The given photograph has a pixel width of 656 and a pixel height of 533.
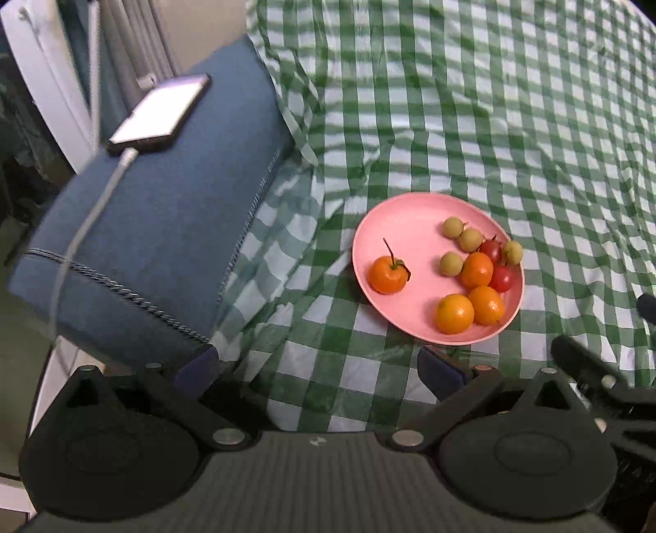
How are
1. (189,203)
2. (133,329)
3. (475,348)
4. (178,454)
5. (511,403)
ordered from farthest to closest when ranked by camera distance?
(475,348), (189,203), (133,329), (511,403), (178,454)

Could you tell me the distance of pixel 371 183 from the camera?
1.333 ft

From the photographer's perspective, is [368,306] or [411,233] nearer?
[368,306]

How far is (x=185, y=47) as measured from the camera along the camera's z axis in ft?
2.27

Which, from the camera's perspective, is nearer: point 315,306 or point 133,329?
point 133,329

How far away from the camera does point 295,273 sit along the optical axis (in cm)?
32.2

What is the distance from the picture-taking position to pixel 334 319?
0.29 meters

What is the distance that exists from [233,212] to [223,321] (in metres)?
0.11

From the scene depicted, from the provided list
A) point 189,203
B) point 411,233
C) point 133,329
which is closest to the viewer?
point 133,329

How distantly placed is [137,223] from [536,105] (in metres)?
0.66

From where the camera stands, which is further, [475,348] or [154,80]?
[154,80]

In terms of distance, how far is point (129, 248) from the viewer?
0.610 feet

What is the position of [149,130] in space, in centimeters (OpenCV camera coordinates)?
(-16.1, -13.3, 23.0)

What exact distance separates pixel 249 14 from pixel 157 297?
0.54m

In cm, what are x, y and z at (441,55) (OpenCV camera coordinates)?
(22.6, -40.3, 42.8)

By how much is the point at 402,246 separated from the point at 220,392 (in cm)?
24.6

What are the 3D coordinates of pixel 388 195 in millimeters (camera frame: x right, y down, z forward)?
(92, -102, 392)

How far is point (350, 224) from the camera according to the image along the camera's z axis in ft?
1.19

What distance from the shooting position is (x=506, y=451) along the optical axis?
47 mm

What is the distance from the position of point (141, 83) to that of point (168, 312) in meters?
0.68

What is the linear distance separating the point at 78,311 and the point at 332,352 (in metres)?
0.21

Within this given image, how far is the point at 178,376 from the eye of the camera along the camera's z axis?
8.9cm

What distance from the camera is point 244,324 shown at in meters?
0.26
